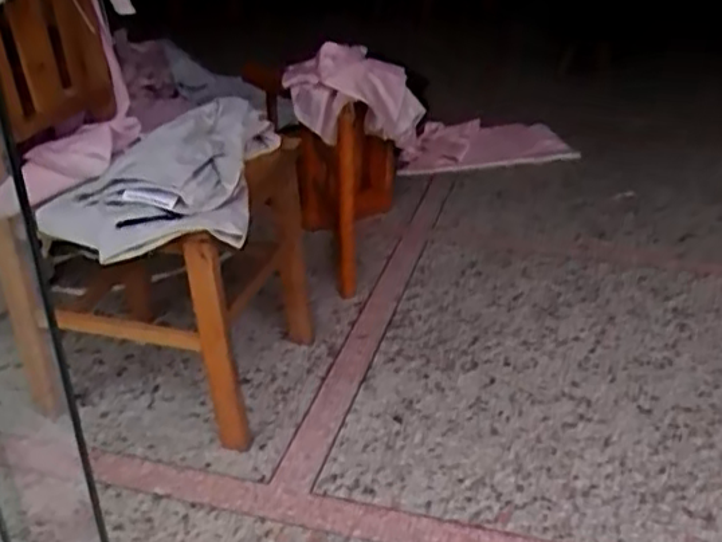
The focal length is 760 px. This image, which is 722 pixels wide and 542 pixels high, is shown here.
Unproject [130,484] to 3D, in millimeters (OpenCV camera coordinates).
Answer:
(-354, 330, 1165)

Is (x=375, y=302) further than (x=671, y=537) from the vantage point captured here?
Yes

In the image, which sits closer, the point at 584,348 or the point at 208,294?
the point at 208,294

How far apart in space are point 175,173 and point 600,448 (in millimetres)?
781

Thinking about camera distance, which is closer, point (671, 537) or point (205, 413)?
point (671, 537)

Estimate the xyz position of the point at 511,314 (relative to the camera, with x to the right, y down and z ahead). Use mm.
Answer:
(308, 89, 1543)

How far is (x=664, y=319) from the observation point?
4.949 feet

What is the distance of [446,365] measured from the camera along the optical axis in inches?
54.91

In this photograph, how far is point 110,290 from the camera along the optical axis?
1581 mm

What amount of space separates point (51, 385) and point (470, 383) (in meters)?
0.715

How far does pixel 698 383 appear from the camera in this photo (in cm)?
135.1

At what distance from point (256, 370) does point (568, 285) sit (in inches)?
28.10

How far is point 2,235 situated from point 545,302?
1.026 m

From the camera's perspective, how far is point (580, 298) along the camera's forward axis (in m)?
1.617

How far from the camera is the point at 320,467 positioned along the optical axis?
1.191 meters

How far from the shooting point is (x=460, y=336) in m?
1.476

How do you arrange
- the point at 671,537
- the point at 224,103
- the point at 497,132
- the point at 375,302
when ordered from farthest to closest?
the point at 497,132, the point at 375,302, the point at 224,103, the point at 671,537

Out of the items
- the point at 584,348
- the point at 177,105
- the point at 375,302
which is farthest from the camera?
the point at 177,105

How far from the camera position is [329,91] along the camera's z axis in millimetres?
1680

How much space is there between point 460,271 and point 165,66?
1.616 metres

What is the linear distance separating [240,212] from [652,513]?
2.426 feet

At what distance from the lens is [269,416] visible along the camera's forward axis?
4.295ft

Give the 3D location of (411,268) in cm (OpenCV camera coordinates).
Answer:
(11.3, -0.5, 170.2)
